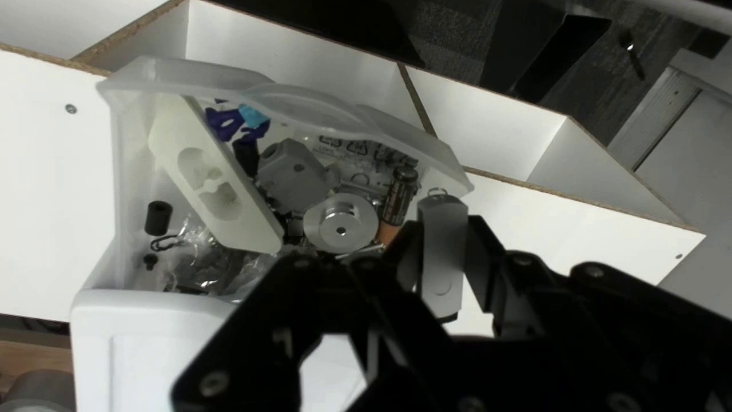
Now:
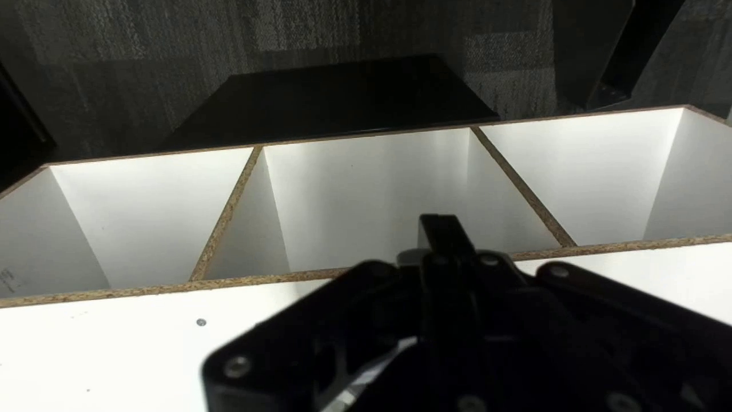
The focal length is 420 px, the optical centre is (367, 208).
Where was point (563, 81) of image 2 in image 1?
[487, 77]
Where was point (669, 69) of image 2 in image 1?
[570, 103]
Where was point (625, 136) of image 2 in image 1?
[518, 124]
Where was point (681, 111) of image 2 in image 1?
[565, 118]
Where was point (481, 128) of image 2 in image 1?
[406, 67]
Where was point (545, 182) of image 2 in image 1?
[443, 141]
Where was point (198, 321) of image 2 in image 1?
[66, 107]
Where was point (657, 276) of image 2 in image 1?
[501, 208]
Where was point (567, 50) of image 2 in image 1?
[500, 49]
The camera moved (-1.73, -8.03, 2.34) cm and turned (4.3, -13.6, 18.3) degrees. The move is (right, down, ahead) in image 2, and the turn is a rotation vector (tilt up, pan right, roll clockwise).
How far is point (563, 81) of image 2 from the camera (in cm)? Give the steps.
In image 1: (487, 77)
Lens distortion: small
Without the rotation = (487, 77) rotated by (-4.3, 13.6, -18.3) degrees = (551, 51)
Disparity in y = 51 - 81 = -30 px
Pixels from centre = 51 - 208 = -157 px
Depth = (focal length * move down - pixels from centre * move ahead) / disparity = (420 * (-8.03) - (-157) * 2.34) / (-30) = (-3372.6 - (-367.38)) / (-30) = -3005.22 / (-30) = 100.2 cm
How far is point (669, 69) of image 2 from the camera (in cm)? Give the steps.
In image 1: (570, 103)
Lens distortion: small
Without the rotation = (570, 103) rotated by (-4.3, 13.6, -18.3) degrees = (656, 40)
Disparity in y = 40 - 69 = -29 px
Pixels from centre = 40 - 208 = -168 px
Depth = (focal length * move down - pixels from centre * move ahead) / disparity = (420 * (-8.03) - (-168) * 2.34) / (-29) = (-3372.6 - (-393.12)) / (-29) = -2979.48 / (-29) = 102.7 cm
